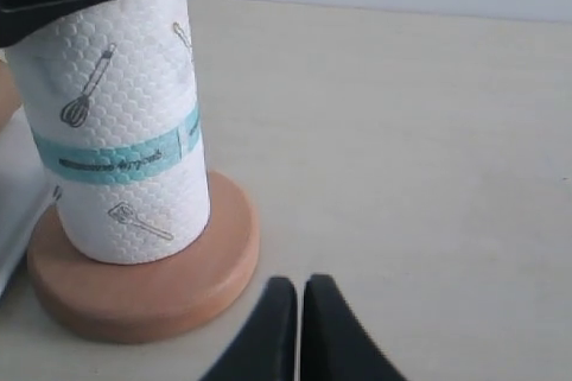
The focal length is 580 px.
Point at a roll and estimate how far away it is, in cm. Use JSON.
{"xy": [106, 78], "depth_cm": 22.7}
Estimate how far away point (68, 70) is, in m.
0.221
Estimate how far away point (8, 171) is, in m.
0.397
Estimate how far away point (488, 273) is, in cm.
34.7
